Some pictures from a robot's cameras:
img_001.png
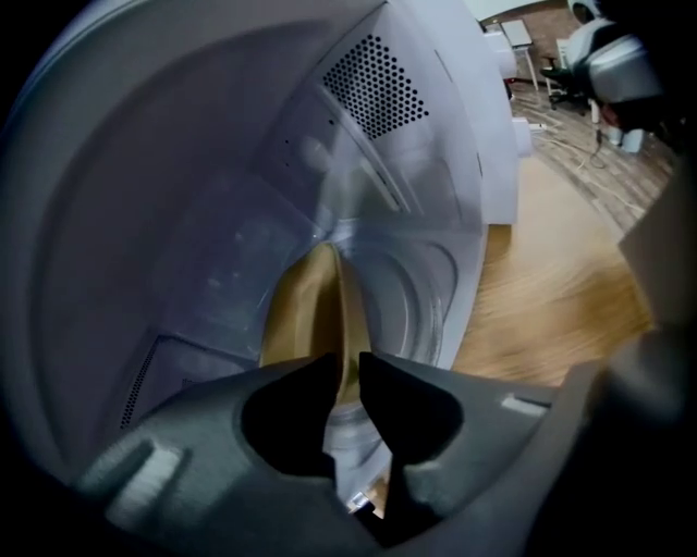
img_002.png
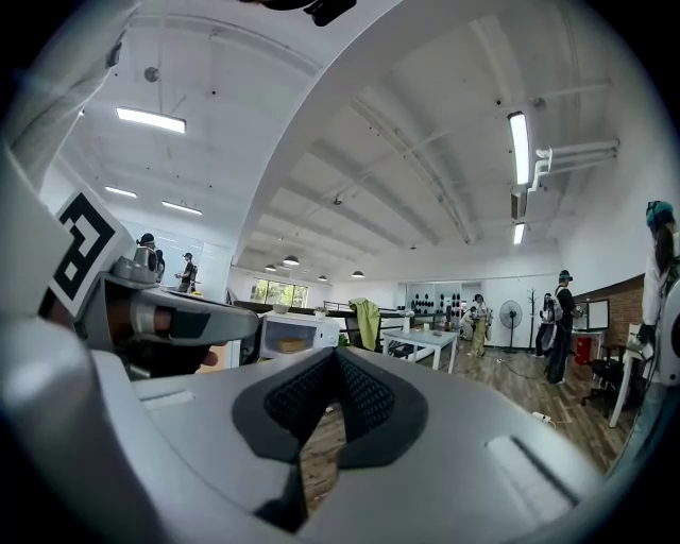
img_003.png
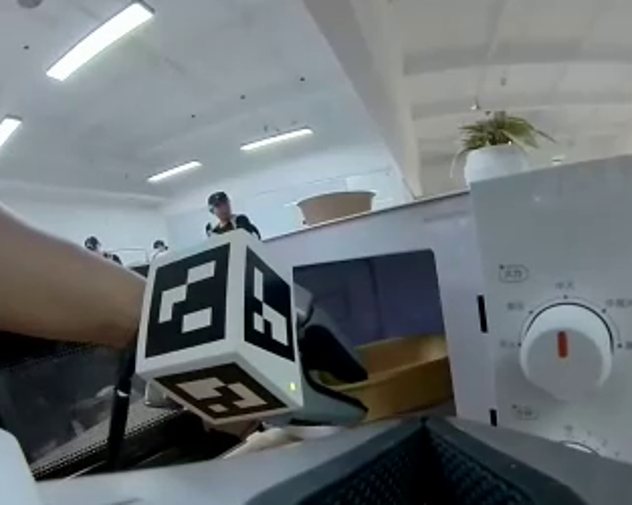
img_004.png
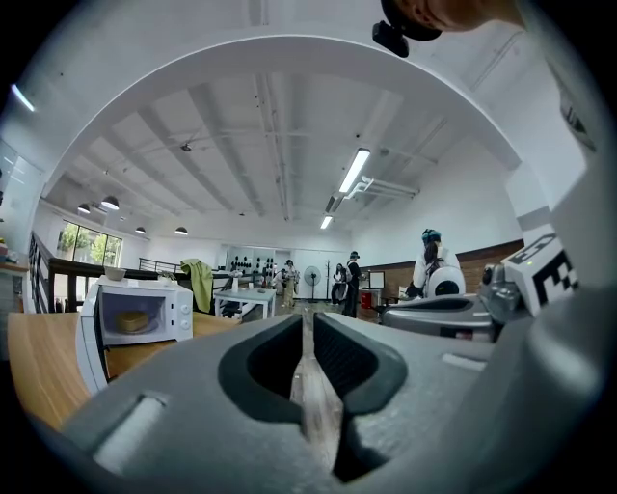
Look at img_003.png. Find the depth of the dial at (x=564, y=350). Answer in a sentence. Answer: In camera coordinates, the dial at (x=564, y=350) has a depth of 8.5 centimetres.
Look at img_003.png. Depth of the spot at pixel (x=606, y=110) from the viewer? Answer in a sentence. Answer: The spot at pixel (x=606, y=110) is at a depth of 378.5 centimetres.
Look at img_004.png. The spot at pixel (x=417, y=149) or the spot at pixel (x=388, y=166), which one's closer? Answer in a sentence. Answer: Between the spot at pixel (x=417, y=149) and the spot at pixel (x=388, y=166), the nearer to the camera turns out to be the spot at pixel (x=417, y=149).
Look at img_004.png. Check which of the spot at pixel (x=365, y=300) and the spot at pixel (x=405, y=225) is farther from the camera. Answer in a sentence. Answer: Comparing how far the spot at pixel (x=365, y=300) and the spot at pixel (x=405, y=225) are from the camera, the farther is the spot at pixel (x=365, y=300).
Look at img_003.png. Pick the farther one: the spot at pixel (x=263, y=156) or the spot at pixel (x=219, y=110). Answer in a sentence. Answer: As for the spot at pixel (x=263, y=156) and the spot at pixel (x=219, y=110), the farther away is the spot at pixel (x=263, y=156).
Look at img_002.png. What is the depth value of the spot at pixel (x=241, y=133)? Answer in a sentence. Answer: In camera coordinates, the spot at pixel (x=241, y=133) has a depth of 210.7 centimetres.
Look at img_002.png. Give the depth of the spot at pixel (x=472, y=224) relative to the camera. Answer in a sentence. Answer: The picture puts the spot at pixel (x=472, y=224) at a depth of 365.2 centimetres.
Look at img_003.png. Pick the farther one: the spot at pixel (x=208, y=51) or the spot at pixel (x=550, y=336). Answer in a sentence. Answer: Of the spot at pixel (x=208, y=51) and the spot at pixel (x=550, y=336), the one farther from the camera is the spot at pixel (x=208, y=51).
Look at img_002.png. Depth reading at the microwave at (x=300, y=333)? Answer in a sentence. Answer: The distance between the lens and the microwave at (x=300, y=333) is 101.5 centimetres.
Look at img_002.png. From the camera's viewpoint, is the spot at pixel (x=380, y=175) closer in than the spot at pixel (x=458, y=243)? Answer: yes
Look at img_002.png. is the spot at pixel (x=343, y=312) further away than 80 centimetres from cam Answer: yes
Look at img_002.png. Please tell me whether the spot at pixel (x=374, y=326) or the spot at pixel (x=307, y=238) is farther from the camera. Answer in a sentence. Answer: As for the spot at pixel (x=374, y=326) and the spot at pixel (x=307, y=238), the farther away is the spot at pixel (x=307, y=238).
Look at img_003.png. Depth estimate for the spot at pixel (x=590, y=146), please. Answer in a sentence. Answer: The z-distance from the camera to the spot at pixel (x=590, y=146) is 470.6 centimetres.
